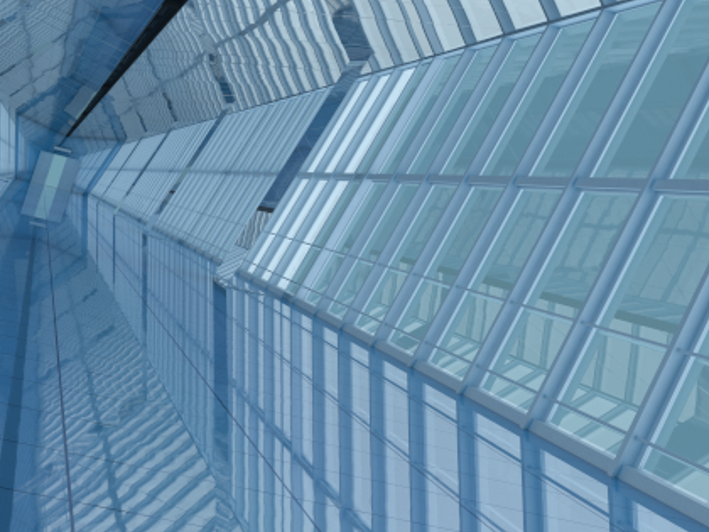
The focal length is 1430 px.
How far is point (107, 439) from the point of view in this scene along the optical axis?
7.29m

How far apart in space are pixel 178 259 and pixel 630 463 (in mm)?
21068

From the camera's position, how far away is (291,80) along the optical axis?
33.1 metres

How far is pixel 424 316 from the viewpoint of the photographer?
3217 cm

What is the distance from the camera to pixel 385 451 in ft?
30.3

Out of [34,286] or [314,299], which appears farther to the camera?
[314,299]

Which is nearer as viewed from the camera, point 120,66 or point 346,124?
point 346,124

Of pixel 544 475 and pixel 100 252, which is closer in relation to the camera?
pixel 544 475

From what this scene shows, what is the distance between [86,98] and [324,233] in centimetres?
1300

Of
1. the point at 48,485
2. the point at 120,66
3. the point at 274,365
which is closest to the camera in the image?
the point at 48,485

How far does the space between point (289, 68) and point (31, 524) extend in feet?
81.4

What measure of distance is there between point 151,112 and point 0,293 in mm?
42520

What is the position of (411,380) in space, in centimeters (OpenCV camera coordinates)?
(57, 105, 1488)

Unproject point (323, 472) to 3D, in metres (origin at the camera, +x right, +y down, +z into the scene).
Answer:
(-0.14, 0.98, 7.89)

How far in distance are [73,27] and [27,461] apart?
23390 millimetres

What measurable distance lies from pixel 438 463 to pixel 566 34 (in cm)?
2800

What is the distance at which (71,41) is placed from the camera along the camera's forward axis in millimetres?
31682

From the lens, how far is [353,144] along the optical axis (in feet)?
82.2

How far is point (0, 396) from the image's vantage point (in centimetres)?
782

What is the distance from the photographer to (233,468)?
7341 millimetres

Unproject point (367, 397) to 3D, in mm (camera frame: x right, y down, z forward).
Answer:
(121, 978, 12187)

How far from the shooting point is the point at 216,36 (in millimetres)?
23549

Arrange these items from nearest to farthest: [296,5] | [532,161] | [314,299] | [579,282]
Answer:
[532,161] < [296,5] < [579,282] < [314,299]
